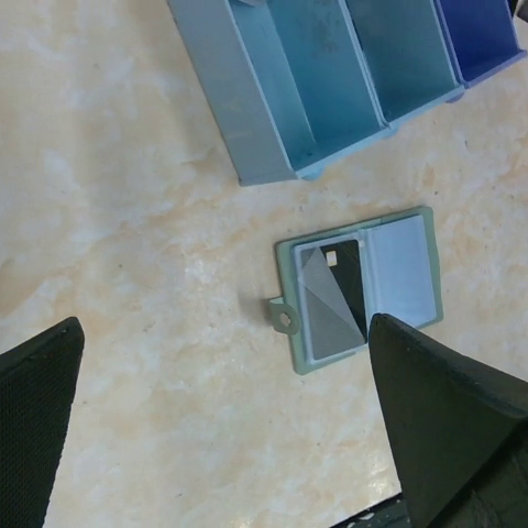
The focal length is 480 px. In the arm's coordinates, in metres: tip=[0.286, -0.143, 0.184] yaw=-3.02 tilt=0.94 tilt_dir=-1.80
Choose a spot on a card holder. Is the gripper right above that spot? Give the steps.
Card holder: at (404, 270)
Where the gripper would land: (112, 291)
Offset right in the image ≈ 0.241 m
Offset up in the image ≈ 0.013 m
Image right, in the arm's axes = (cos(yaw), sin(yaw)) = (cos(-3.02), sin(-3.02)) = (-0.993, -0.121)
Image up, in the arm's axes = (-sin(yaw), cos(yaw)) = (0.121, -0.993)
Move = offset right × image right + offset up × image up = 0.241 × (-0.993, -0.121) + 0.013 × (0.121, -0.993) = (-0.238, -0.042) m
Target = tip + move = (0.286, -0.143) + (-0.238, -0.042) = (0.048, -0.185) m
Length of the move = √((-0.238)² + (-0.042)²) = 0.242 m
Lined up (within 0.02 m)? 0.242 ≥ 0.02, so no
